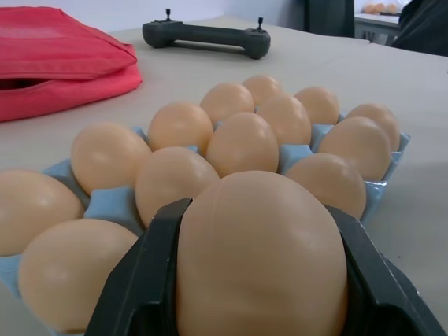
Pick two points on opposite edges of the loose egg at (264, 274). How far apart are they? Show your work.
Real span ≈ 3.4 cm
Edge pixels: (177, 274), (346, 274)
Span in the image = 346 − 177 = 169 px
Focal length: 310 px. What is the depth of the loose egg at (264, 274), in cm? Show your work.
Depth = focal length × real span / span in the image = 310 × 3.4 / 169 = 6.2 cm
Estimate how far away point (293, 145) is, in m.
0.18
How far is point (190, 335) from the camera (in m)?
0.06
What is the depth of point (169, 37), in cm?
50.9
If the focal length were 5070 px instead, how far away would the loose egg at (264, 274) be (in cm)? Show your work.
Depth = focal length × real span / span in the image = 5070 × 3.4 / 169 = 102.0 cm
